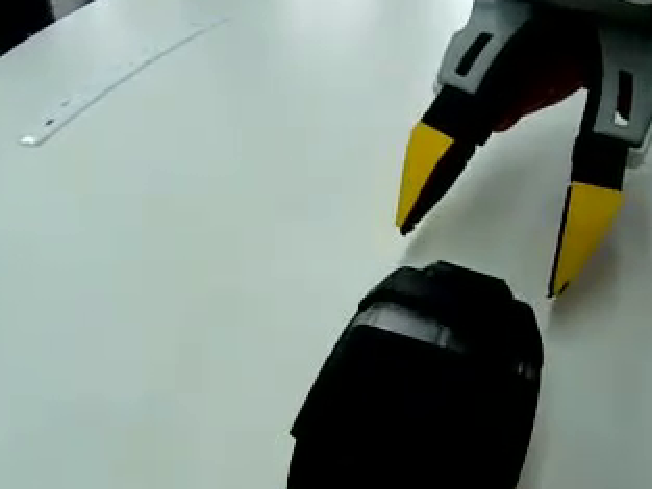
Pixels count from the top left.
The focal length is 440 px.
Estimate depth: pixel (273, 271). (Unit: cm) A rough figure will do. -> ~22 cm
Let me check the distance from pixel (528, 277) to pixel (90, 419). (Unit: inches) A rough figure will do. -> ~9 in
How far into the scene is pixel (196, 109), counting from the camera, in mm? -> ~347 mm
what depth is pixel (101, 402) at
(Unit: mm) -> ~174 mm
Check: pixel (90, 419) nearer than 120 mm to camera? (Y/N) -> N
